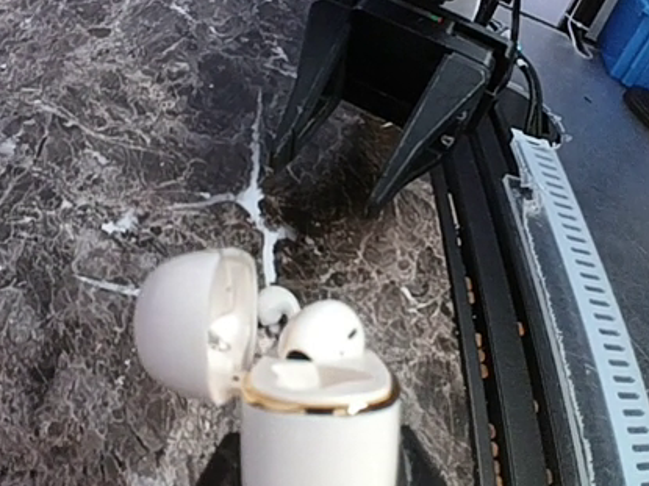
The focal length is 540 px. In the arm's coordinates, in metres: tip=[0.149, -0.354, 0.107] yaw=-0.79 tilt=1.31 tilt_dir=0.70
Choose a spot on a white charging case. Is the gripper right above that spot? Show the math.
White charging case: pixel (316, 424)
Spot straight below the gripper: (319, 452)
Error right in the picture ≈ -0.012 m
Error up in the picture ≈ -0.011 m (measured parallel to the ground, though from here the point appears above the landing spot)
Picture right, in the arm's axes = (cos(yaw), sin(yaw)) = (cos(-0.79), sin(-0.79)) = (0.704, -0.710)
Picture up, in the arm's axes = (-sin(yaw), cos(yaw)) = (0.710, 0.704)
Move = error right × picture right + error up × picture up = -0.012 × (0.704, -0.710) + (-0.011) × (0.710, 0.704) = (-0.016, 0.001) m
Target = tip + move = (0.149, -0.354) + (-0.016, 0.001) = (0.133, -0.353) m
Length of the move = √((-0.016)² + 0.001²) = 0.016 m
Lined up (within 0.02 m)? 0.016 < 0.02, so yes
